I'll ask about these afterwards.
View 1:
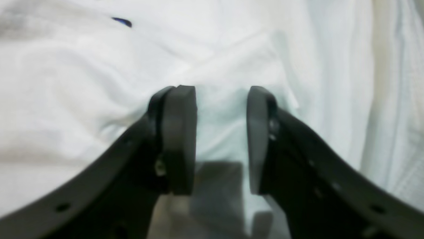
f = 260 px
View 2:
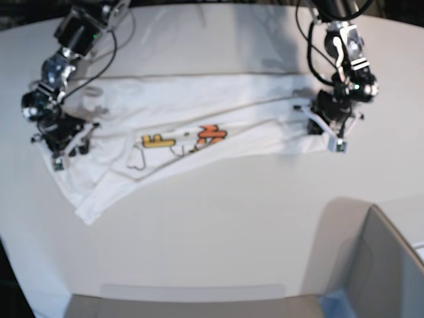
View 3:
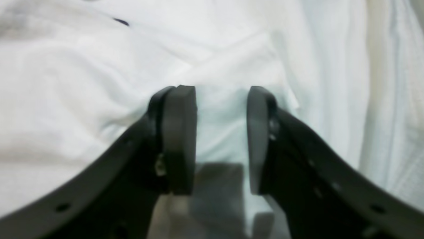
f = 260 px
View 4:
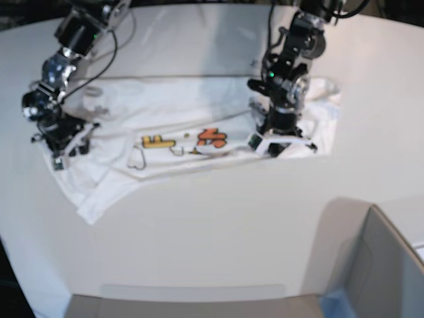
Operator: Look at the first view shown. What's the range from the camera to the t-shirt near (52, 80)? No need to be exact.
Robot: about 0.12 m
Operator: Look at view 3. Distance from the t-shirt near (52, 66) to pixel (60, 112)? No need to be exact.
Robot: about 0.02 m
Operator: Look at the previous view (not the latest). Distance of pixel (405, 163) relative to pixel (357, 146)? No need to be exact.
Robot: about 0.03 m
